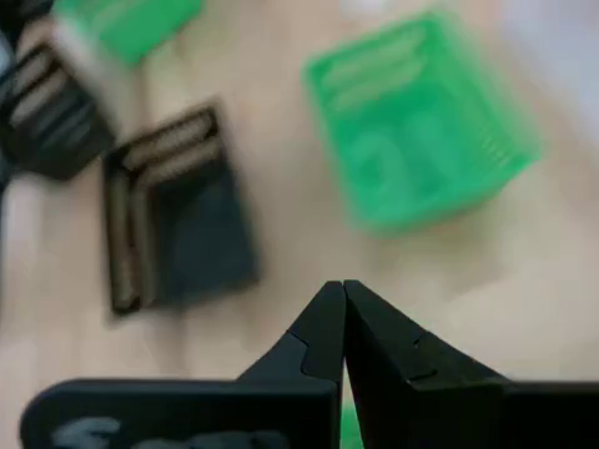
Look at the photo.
What depth would a depth sensor at the camera report for the spot at pixel (482, 142)?
around 0.291 m
Need depth of the spot at pixel (588, 164) from the camera.
around 0.269 m
Distance of the spot at pixel (555, 107) from the lens?
around 0.291 m
What's the as-the-crow-flies distance from the spot at pixel (461, 240) to the spot at pixel (482, 142)?
around 0.075 m
How far is the spot at pixel (461, 240) from me, looking through this camera?
around 0.272 m
